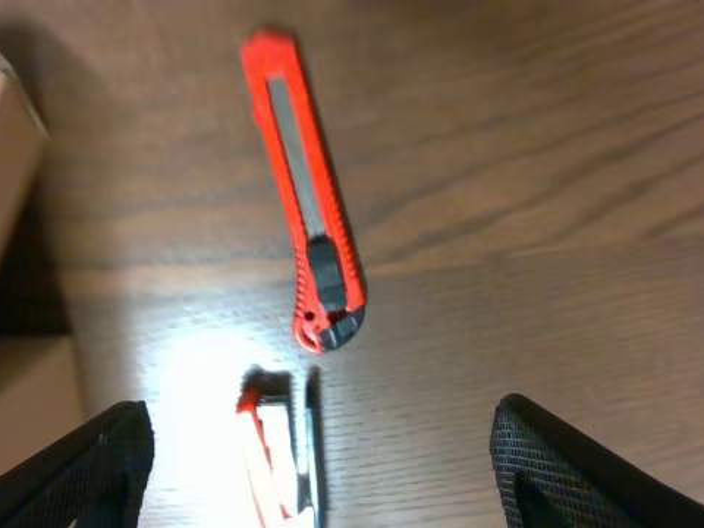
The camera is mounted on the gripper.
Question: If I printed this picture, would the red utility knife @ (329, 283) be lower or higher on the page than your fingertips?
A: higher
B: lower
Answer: A

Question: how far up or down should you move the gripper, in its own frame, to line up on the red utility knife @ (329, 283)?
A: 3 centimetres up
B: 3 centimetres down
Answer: B

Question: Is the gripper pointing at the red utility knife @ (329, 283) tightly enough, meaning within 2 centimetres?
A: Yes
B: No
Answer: B

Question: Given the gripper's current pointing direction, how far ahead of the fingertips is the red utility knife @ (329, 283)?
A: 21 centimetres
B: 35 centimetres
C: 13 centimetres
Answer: C

